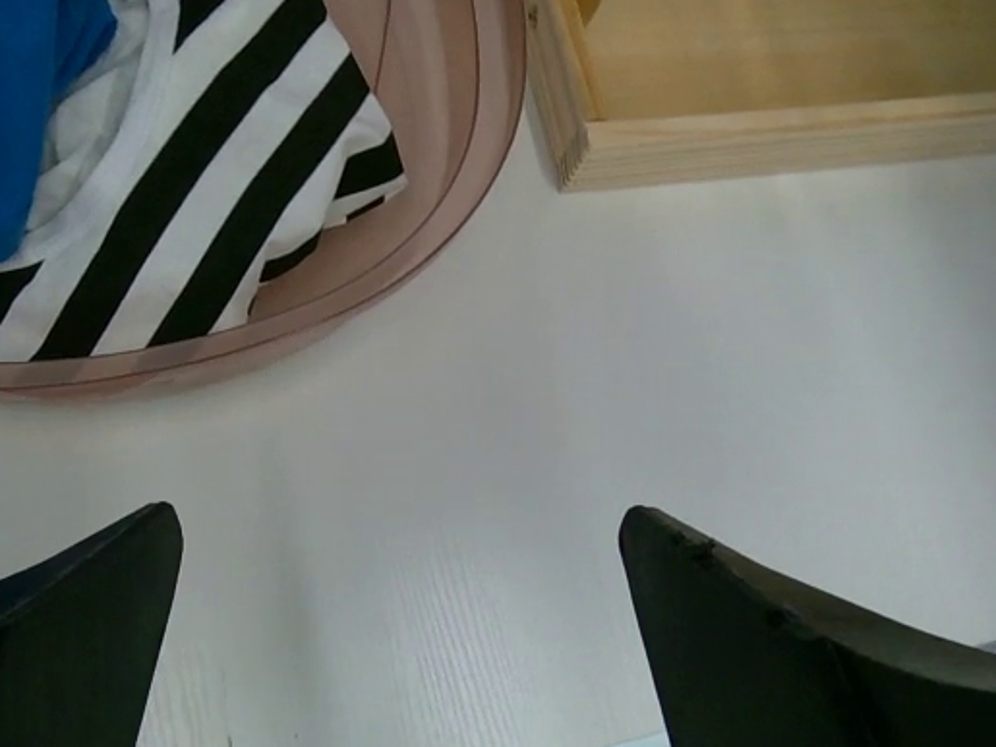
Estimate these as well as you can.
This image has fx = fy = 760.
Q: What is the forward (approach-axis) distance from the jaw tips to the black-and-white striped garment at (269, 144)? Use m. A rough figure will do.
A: around 0.24 m
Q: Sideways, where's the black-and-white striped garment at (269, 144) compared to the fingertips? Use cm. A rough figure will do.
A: left by 7 cm
